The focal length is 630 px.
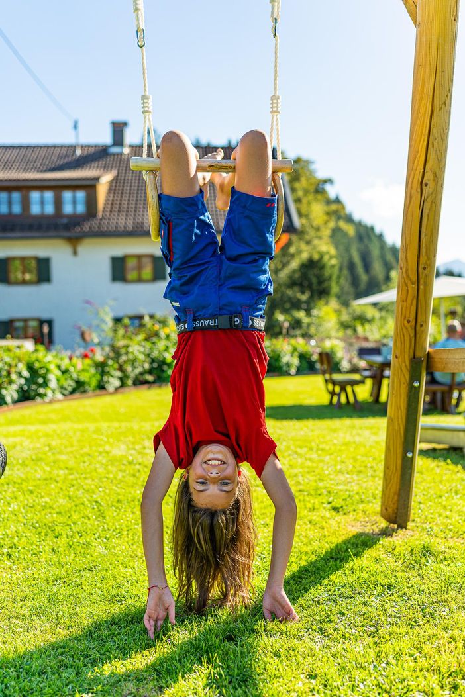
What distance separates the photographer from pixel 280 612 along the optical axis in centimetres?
312

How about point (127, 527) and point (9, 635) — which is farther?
point (127, 527)

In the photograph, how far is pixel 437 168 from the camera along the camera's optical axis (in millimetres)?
3859

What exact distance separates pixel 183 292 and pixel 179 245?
0.24 metres

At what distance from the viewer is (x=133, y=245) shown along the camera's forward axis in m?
24.0

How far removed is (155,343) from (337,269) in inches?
887

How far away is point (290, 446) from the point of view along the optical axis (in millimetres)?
7027

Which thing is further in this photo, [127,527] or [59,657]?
[127,527]

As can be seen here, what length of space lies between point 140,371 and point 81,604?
12202 millimetres

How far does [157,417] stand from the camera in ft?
33.7

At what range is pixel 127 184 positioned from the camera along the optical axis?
25.6 m

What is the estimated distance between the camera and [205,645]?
9.46 ft

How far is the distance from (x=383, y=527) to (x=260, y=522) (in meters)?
0.89

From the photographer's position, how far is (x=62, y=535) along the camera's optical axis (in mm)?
4352

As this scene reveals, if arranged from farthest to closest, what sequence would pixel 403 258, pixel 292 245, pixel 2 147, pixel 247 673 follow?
pixel 292 245, pixel 2 147, pixel 403 258, pixel 247 673

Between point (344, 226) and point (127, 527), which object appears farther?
point (344, 226)

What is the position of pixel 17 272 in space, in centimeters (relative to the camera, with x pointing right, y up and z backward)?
(-819, 290, -2403)

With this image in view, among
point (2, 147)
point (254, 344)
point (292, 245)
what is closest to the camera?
point (254, 344)

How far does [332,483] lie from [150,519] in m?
2.79

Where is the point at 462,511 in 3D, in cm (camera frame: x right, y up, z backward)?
(175, -125, -480)

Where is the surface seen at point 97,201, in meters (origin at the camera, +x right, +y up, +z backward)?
(-5.15, 5.62, -24.08)

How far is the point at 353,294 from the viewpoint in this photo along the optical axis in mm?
63062

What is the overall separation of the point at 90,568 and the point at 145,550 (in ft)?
2.95
